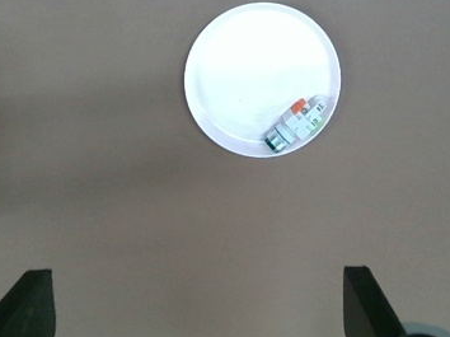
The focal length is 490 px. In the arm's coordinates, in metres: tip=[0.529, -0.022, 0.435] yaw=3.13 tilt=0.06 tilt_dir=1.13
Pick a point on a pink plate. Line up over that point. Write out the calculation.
Pink plate: at (248, 76)
Where the gripper would land: (228, 83)
Offset right in the image ≈ 0.024 m
Offset up in the image ≈ 0.007 m
Image right, in the arm's axes = (cos(yaw), sin(yaw)) = (cos(3.13), sin(3.13)) = (-1.000, 0.012)
Image up, in the arm's axes = (-sin(yaw), cos(yaw)) = (-0.012, -1.000)
Move = offset right × image right + offset up × image up = 0.024 × (-1.000, 0.012) + 0.007 × (-0.012, -1.000) = (-0.024, -0.007) m
New position = tip + move = (0.529, -0.022) + (-0.024, -0.007) = (0.505, -0.029) m
Distance to move = √((-0.024)² + (-0.007)²) = 0.025 m
Already lined up (within 0.02 m)? 0.025 ≥ 0.02, so no
